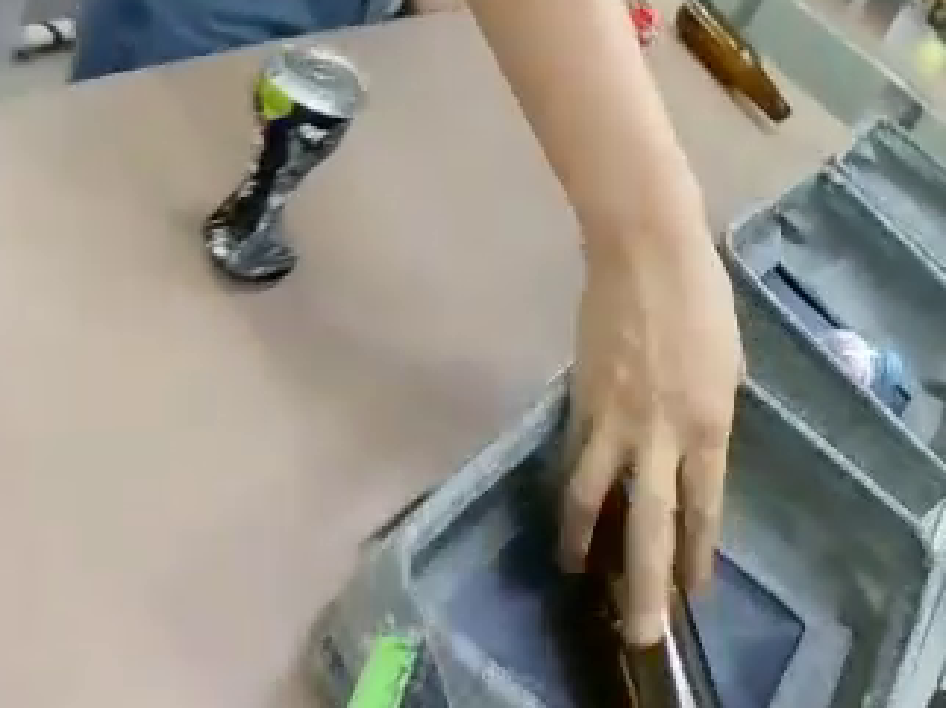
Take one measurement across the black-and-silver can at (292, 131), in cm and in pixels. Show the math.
Actual span ≈ 12.9 cm
Edge pixels: (232, 274), (328, 50)
Span in the image = √((328 - 232)² + (274 - 50)²) = 244 px
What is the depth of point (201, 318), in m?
0.538
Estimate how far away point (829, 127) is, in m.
1.230
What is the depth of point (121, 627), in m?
0.400
